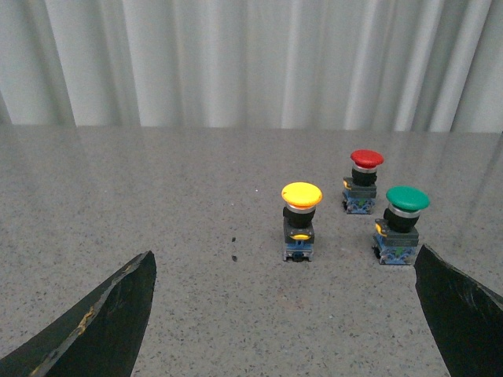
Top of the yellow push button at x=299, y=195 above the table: 0.08 m.
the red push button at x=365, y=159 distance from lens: 0.37 m.
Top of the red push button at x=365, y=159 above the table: 0.08 m.
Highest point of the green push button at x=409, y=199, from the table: 0.07 m.
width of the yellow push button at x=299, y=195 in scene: 0.04 m.
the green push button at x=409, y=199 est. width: 0.04 m.
